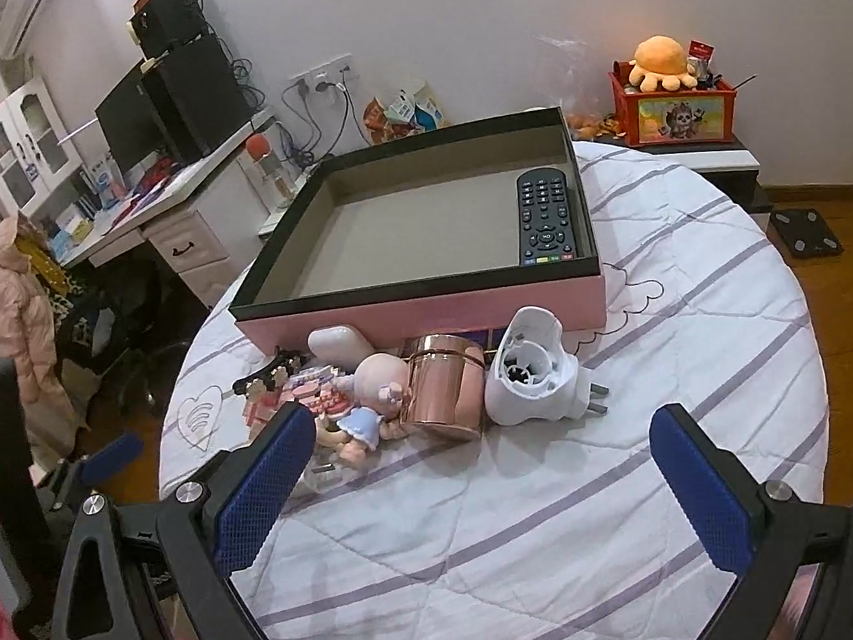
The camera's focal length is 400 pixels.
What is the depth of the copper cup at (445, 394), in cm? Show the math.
Physical span ≈ 5.6 cm
Edges: (442, 436), (450, 335)
Apparent span = √((450 − 442)² + (436 − 335)²) = 101 px
Depth = focal length × physical span ÷ apparent span = 400 × 5.6 ÷ 101 = 22.2 cm
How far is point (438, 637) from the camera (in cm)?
14.2
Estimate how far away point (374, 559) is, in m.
0.180
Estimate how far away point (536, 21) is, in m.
0.945
